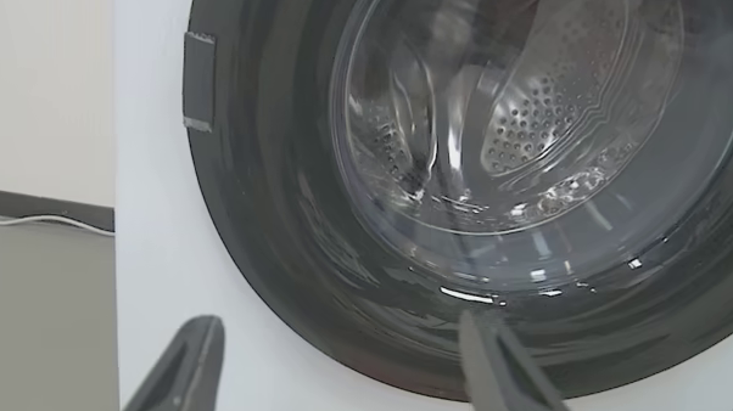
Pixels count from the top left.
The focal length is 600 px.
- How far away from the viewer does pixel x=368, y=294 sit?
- I'd estimate 0.506 metres.
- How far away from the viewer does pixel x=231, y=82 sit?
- I'd estimate 0.431 metres.
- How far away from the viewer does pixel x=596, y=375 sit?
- I'd estimate 0.522 metres.
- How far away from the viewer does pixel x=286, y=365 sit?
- I'd estimate 0.552 metres.
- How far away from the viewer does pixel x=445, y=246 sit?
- I'd estimate 0.529 metres.
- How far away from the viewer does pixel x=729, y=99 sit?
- I'd estimate 0.473 metres.
